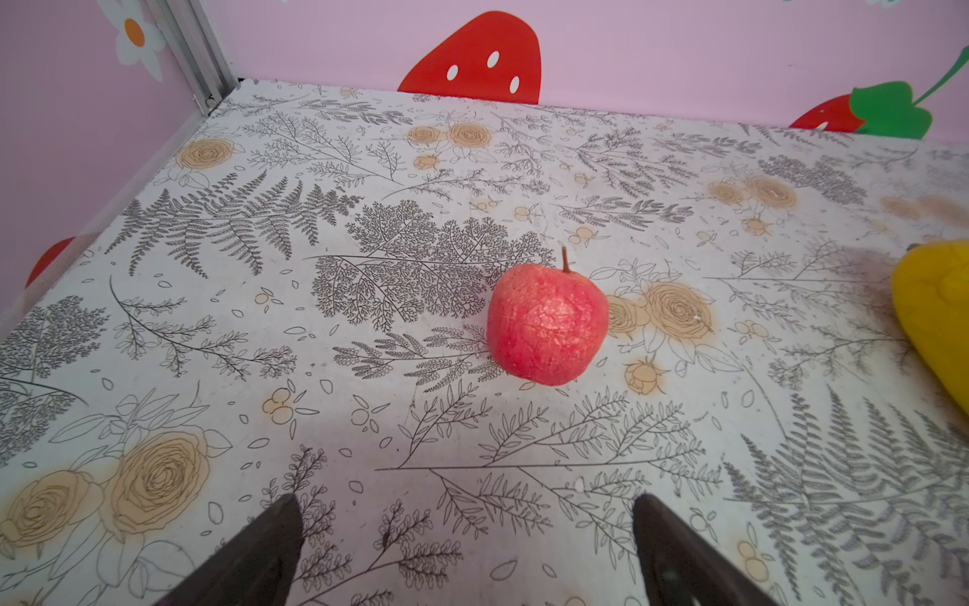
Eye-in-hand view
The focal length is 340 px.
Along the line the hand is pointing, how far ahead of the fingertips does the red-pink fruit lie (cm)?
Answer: 6.4
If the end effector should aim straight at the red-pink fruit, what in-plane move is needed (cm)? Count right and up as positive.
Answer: [+3.3, +2.7]
